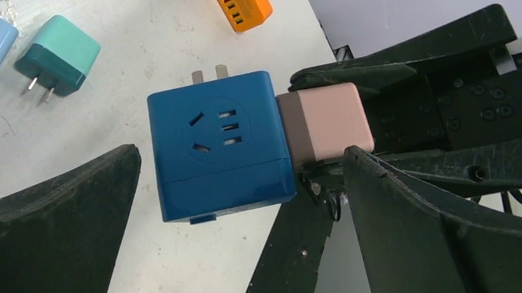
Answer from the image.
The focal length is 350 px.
If the camera's view of one object were obstructed by the other after lining them up, which would be getting obstructed, the blue cubic plastic socket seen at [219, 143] or the teal plug?
A. the teal plug
B. the blue cubic plastic socket
Answer:
A
If a depth image from this camera shows near things brighter, would the teal plug appear brighter than the blue cubic plastic socket?
A. yes
B. no
Answer:
B
Suppose a pointer is wrongly resting on the blue cubic plastic socket instead of the teal plug. To fix it, should it slide right or left in the picture?
A. right
B. left
Answer:
B
If the robot was trying to centre the teal plug, did its aim overshoot to the left?
A. no
B. yes
Answer:
A
